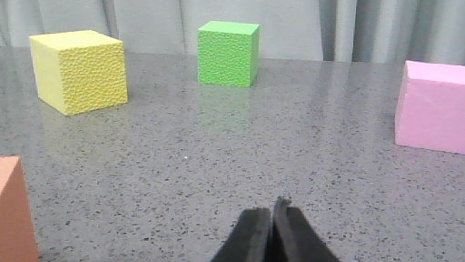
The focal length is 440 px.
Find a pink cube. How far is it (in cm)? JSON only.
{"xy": [444, 98], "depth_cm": 35.6}
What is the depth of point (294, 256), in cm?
9.1
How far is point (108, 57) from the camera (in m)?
0.409
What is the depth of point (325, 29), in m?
0.645
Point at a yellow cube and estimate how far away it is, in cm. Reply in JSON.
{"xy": [79, 65], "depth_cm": 39.2}
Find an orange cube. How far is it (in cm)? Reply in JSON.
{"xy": [8, 248], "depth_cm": 17.7}
